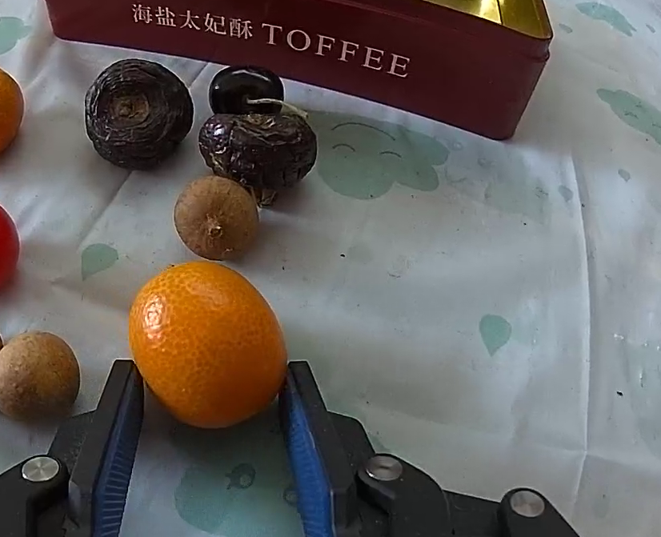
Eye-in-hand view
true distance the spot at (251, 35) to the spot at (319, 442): 0.162 m.
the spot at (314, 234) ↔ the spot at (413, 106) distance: 0.078 m.
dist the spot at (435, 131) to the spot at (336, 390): 0.116 m.
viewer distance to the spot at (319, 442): 0.091 m.
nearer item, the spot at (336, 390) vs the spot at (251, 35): The spot at (336, 390).
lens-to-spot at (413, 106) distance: 0.196 m.
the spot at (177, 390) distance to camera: 0.101 m.
